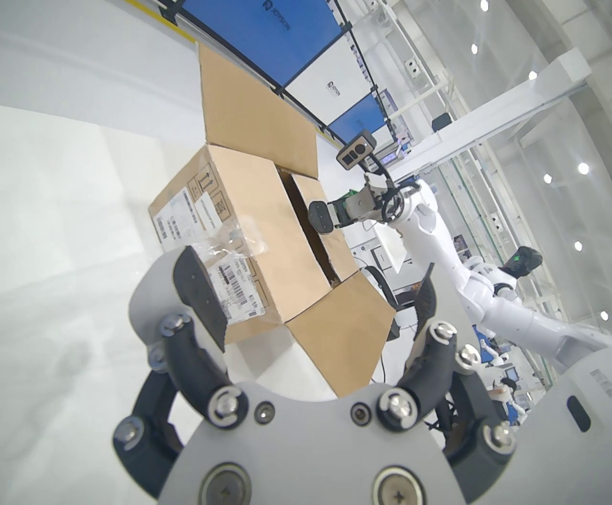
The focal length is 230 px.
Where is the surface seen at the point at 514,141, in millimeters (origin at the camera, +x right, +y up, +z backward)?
(4573, 2512, -4884)

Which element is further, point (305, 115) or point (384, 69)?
point (384, 69)

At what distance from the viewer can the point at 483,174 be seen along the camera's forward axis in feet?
17.288

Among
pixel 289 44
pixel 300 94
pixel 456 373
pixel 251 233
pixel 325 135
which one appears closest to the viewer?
pixel 456 373

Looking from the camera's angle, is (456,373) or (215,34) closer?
(456,373)

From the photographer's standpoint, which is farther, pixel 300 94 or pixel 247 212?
pixel 300 94

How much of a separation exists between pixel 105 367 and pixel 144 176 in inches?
10.81

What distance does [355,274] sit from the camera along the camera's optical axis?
0.467 m

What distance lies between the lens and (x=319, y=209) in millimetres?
385

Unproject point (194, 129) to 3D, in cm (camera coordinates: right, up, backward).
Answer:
(-77.0, 79.8, -145.0)

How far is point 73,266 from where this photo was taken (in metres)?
0.246

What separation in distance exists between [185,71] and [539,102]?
5.353m

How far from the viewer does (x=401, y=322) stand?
211.0 centimetres

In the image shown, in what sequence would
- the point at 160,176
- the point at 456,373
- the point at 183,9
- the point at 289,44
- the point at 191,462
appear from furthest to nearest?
the point at 289,44, the point at 183,9, the point at 160,176, the point at 456,373, the point at 191,462

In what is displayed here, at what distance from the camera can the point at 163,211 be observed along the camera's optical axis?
0.320 metres

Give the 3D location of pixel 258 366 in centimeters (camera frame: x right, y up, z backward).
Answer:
(-9.3, -19.8, -39.0)

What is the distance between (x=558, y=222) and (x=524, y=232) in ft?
2.279

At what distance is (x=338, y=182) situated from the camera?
3.672m

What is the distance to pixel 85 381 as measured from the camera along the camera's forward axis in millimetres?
218

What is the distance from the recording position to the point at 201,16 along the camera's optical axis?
175.4cm

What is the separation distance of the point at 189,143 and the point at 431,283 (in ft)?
5.374

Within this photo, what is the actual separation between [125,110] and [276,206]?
4.362ft

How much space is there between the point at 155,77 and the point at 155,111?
1.000 feet
